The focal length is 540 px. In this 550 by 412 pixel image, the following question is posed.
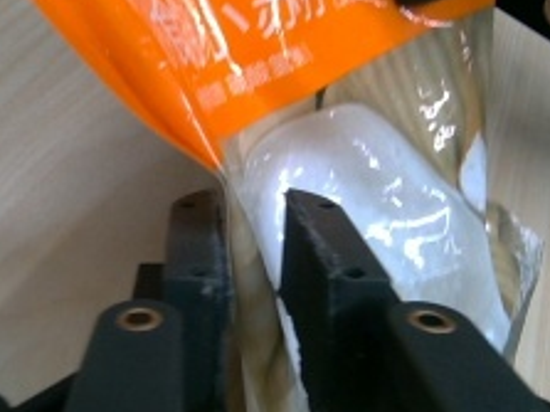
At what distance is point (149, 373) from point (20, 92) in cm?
12.9

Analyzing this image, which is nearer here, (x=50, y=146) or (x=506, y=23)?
(x=50, y=146)

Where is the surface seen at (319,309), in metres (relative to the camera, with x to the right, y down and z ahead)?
(0.006, 0.015, 0.082)

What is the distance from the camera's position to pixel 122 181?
0.156m

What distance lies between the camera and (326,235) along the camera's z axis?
0.089 m

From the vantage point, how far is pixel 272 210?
0.110 meters

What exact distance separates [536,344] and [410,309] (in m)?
0.138

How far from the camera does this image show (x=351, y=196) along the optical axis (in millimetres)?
131

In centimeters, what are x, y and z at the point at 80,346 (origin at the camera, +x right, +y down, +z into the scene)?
(-4.8, 3.5, 12.7)

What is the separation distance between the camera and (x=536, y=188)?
0.781 ft

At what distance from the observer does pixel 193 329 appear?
3.02 inches

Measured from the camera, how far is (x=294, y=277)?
0.094 m

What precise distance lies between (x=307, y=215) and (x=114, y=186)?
79 mm

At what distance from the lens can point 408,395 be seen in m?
0.065

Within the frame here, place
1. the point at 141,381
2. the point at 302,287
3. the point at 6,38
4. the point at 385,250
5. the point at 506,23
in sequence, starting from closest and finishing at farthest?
the point at 141,381 → the point at 302,287 → the point at 385,250 → the point at 6,38 → the point at 506,23

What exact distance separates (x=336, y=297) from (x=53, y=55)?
0.139 metres

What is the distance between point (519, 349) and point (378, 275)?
13.1 cm

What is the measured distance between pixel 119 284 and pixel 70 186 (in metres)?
0.033

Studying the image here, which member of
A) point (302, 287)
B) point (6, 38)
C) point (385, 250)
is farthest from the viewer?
point (6, 38)

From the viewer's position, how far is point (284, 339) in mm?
98

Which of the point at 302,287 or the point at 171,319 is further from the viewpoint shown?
the point at 302,287

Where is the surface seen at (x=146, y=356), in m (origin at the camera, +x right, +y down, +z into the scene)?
(-0.015, 0.018, 0.061)

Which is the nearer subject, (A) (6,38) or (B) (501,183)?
(A) (6,38)
